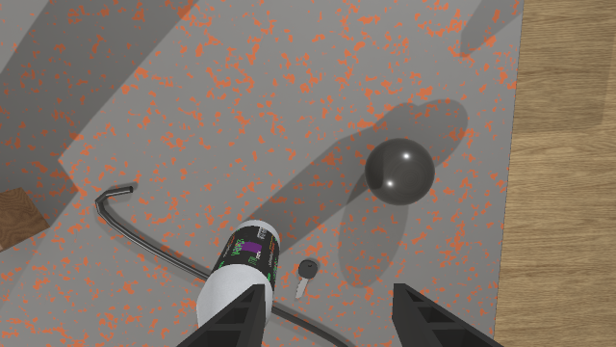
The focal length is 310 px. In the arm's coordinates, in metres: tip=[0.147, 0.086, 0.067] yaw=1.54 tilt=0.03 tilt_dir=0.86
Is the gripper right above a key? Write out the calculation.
Key: at (305, 275)
Going straight down, the gripper lands at: (313, 199)
Error right in the picture ≈ -0.008 m
Error up in the picture ≈ -0.076 m
Picture right, in the arm's axes = (cos(yaw), sin(yaw)) = (cos(1.54), sin(1.54)) = (0.031, 1.000)
Picture up, in the arm's axes = (-sin(yaw), cos(yaw)) = (-1.000, 0.031)
Move = error right × picture right + error up × picture up = -0.008 × (0.031, 1.000) + (-0.076) × (-1.000, 0.031) = (0.076, -0.010) m
New position = tip + move = (0.147, 0.086) + (0.076, -0.010) = (0.223, 0.076) m
Distance to move = √(0.076² + (-0.010)²) = 0.077 m
Lined up (within 0.02 m)? 0.077 ≥ 0.02, so no
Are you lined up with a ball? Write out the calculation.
Ball: at (399, 172)
Going straight down, the gripper lands at: (313, 199)
Error right in the picture ≈ 0.063 m
Error up in the picture ≈ 0.037 m
Picture right, in the arm's axes = (cos(yaw), sin(yaw)) = (cos(1.54), sin(1.54)) = (0.031, 1.000)
Picture up, in the arm's axes = (-sin(yaw), cos(yaw)) = (-1.000, 0.031)
Move = error right × picture right + error up × picture up = 0.063 × (0.031, 1.000) + 0.037 × (-1.000, 0.031) = (-0.035, 0.064) m
New position = tip + move = (0.147, 0.086) + (-0.035, 0.064) = (0.112, 0.150) m
Distance to move = √((-0.035)² + 0.064²) = 0.073 m
Lined up (within 0.02 m)? 0.073 ≥ 0.02, so no
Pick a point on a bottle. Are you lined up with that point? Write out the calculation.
Bottle: at (242, 269)
Going straight down, the gripper lands at: (313, 199)
Error right in the picture ≈ -0.051 m
Error up in the picture ≈ -0.021 m
Picture right, in the arm's axes = (cos(yaw), sin(yaw)) = (cos(1.54), sin(1.54)) = (0.031, 1.000)
Picture up, in the arm's axes = (-sin(yaw), cos(yaw)) = (-1.000, 0.031)
Move = error right × picture right + error up × picture up = -0.051 × (0.031, 1.000) + (-0.021) × (-1.000, 0.031) = (0.019, -0.052) m
New position = tip + move = (0.147, 0.086) + (0.019, -0.052) = (0.166, 0.034) m
Distance to move = √(0.019² + (-0.052)²) = 0.055 m
Lined up (within 0.02 m)? 0.055 ≥ 0.02, so no
